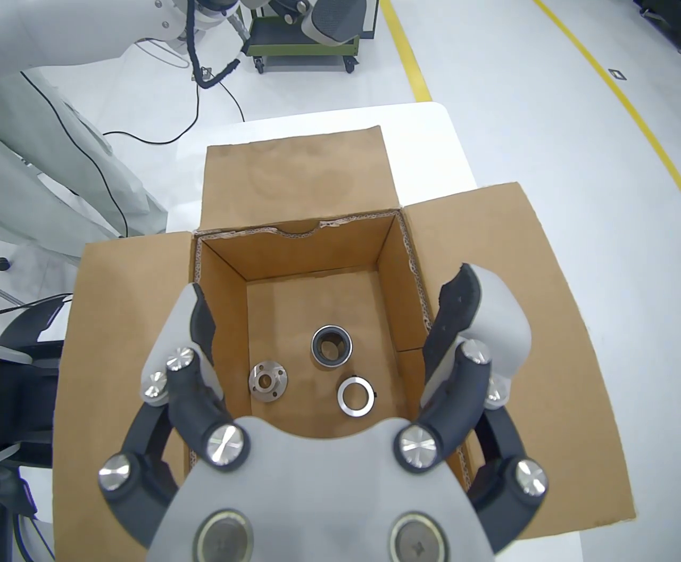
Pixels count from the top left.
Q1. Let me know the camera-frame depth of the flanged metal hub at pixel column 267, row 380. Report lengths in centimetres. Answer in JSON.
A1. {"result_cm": 36.9}

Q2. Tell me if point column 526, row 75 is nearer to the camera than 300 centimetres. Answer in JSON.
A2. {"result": true}

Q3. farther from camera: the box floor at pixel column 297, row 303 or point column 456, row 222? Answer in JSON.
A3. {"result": "box floor at pixel column 297, row 303"}

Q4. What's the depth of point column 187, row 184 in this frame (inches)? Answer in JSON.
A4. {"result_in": 19.9}

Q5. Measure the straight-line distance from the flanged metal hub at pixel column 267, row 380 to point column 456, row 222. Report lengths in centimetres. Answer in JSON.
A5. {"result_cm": 32.2}

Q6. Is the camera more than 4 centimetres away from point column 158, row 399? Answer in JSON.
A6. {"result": true}

